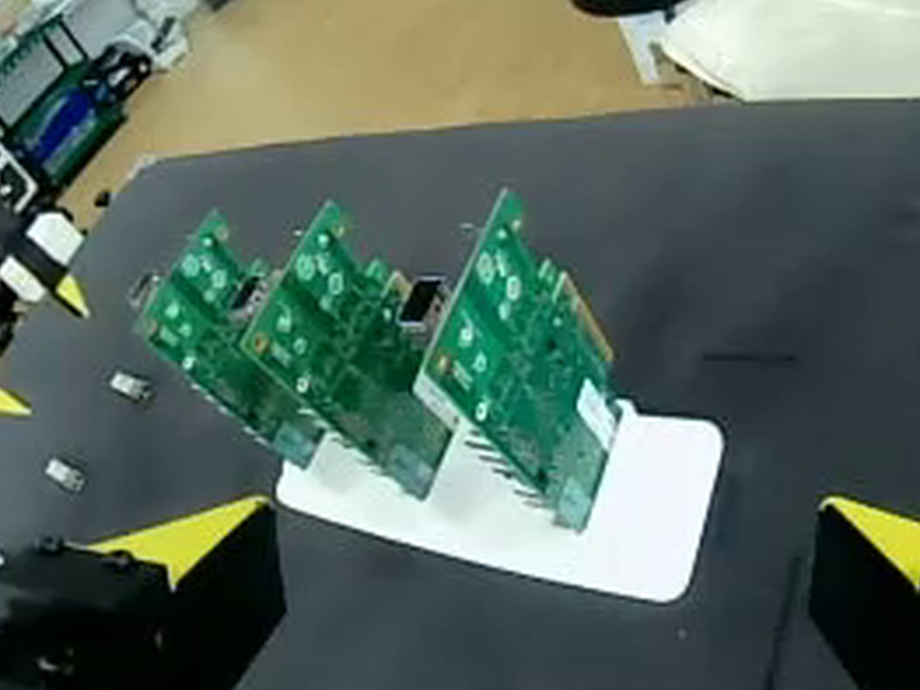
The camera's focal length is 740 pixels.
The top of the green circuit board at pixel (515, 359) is 13.7 cm above the work surface.
